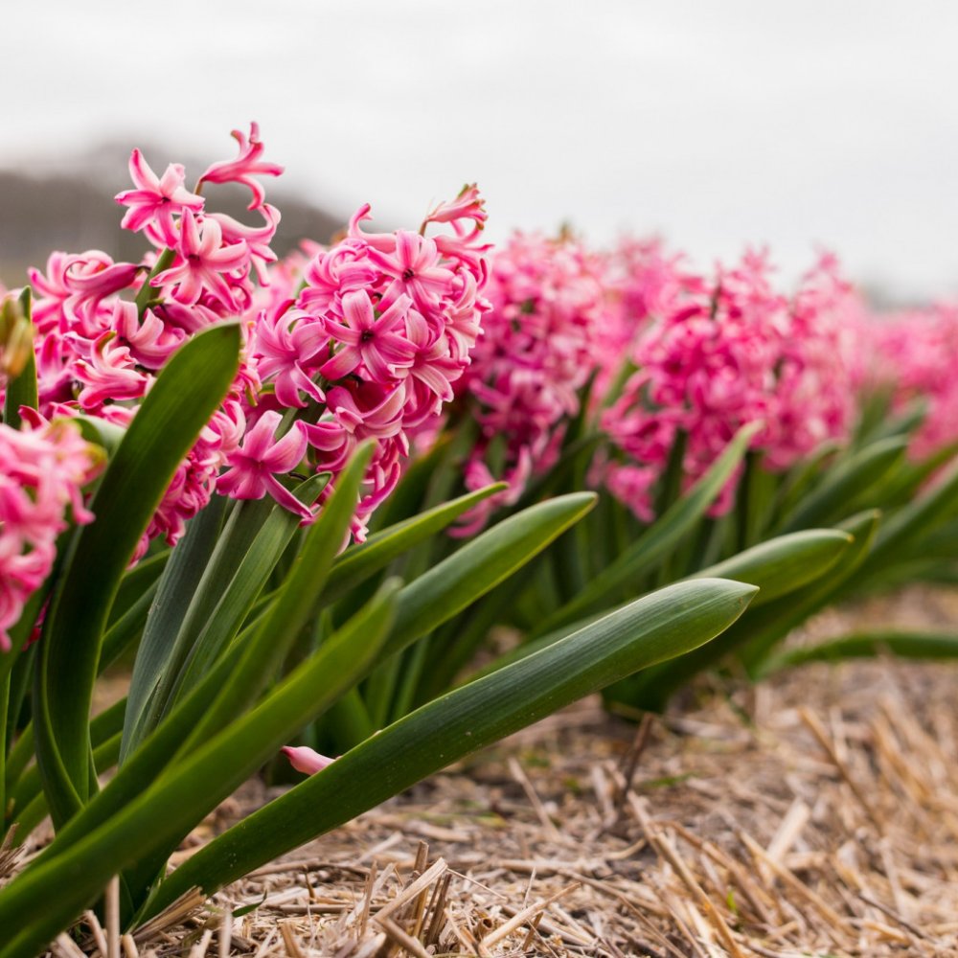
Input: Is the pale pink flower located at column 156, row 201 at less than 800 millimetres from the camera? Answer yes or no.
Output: Yes.
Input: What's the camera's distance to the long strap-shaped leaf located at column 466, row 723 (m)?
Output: Maybe 0.461 metres.
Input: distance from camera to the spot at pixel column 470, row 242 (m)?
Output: Roughly 0.484 metres from the viewpoint.
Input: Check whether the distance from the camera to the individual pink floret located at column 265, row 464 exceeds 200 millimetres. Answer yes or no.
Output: Yes.
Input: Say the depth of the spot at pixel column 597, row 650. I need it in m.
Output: It's about 0.467 metres away.
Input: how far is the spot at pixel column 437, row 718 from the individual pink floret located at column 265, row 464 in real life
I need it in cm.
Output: 9.3 centimetres
